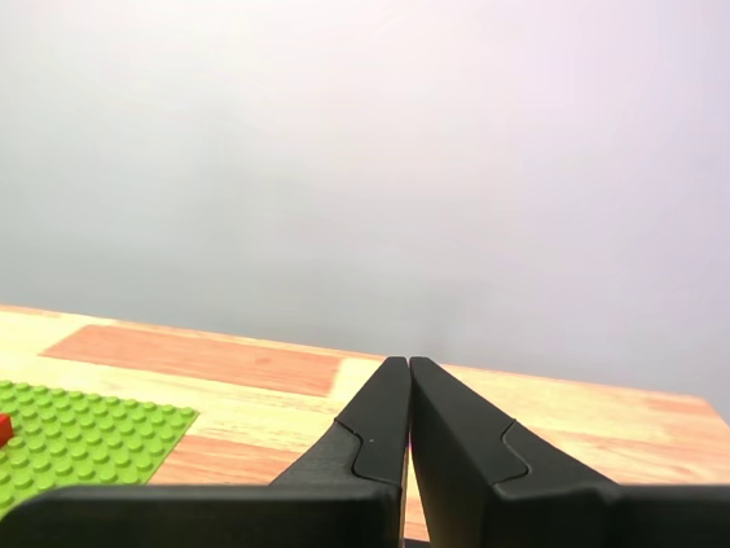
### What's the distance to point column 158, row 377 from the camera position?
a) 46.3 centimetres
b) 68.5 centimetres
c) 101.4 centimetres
a) 46.3 centimetres

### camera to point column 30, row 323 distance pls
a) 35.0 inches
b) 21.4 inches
b) 21.4 inches

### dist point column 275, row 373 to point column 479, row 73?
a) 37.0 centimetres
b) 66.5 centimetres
b) 66.5 centimetres

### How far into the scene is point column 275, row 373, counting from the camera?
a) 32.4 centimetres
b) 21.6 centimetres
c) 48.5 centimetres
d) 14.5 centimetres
c) 48.5 centimetres

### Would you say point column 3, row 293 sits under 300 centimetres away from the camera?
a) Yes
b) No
a) Yes

